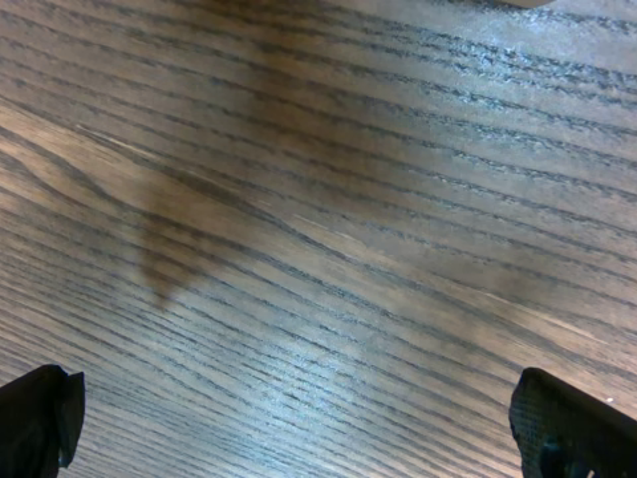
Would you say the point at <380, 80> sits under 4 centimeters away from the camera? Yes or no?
No
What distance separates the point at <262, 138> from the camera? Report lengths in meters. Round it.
0.10 meters
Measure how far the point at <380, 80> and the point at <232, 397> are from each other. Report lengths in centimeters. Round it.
10 centimeters
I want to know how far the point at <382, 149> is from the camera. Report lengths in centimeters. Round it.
10 centimeters
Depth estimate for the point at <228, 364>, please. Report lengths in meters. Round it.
0.12 meters
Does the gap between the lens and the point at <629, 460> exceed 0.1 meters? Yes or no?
No
